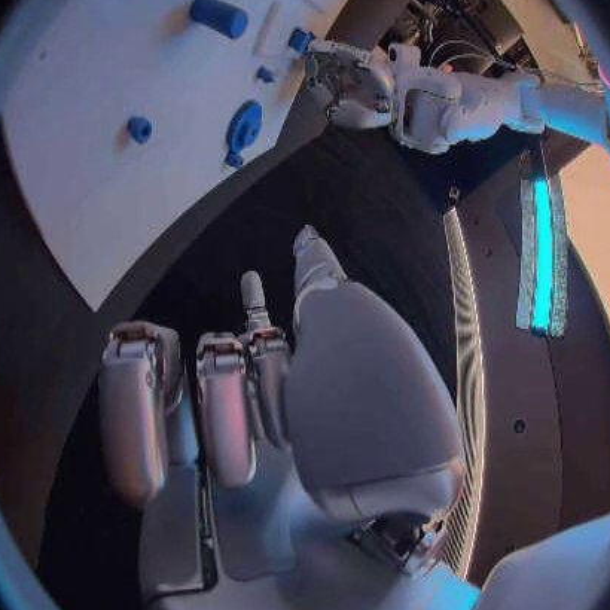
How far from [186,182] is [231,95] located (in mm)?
93

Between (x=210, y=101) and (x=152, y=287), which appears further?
(x=152, y=287)

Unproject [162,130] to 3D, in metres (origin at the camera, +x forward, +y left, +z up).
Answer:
(0.114, 0.113, 0.112)

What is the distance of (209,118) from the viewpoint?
6.27 inches

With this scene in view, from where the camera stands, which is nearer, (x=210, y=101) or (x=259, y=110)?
(x=210, y=101)

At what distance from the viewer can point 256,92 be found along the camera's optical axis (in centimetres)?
19.7

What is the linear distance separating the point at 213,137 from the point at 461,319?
201.1cm

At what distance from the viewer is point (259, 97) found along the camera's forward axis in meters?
0.210

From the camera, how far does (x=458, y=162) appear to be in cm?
204.3

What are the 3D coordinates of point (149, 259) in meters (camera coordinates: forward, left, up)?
(0.219, 0.207, 0.050)

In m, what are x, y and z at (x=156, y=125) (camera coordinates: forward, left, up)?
(0.105, 0.113, 0.110)

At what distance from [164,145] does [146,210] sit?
0.058 meters

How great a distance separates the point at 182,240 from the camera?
0.281 metres

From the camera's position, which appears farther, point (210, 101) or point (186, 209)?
point (186, 209)

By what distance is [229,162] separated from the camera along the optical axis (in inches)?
9.62

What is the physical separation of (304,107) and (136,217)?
406mm

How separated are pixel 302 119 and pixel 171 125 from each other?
0.410 m

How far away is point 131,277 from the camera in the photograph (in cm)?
19.5

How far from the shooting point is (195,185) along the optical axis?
217mm

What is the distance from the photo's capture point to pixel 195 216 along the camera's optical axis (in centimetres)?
28.2

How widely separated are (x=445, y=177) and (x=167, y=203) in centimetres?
314.9
